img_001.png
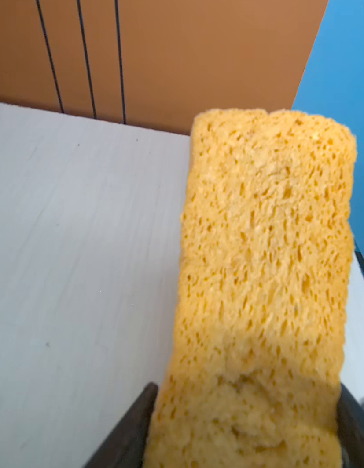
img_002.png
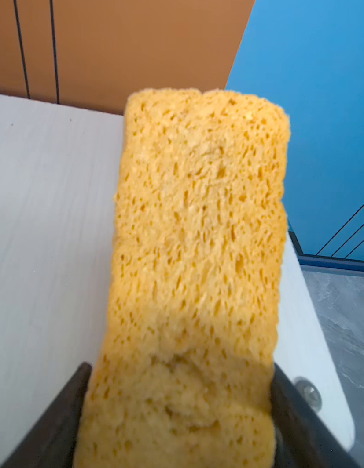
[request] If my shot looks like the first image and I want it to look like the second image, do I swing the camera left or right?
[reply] Right.
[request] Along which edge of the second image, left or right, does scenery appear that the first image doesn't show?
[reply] Right.
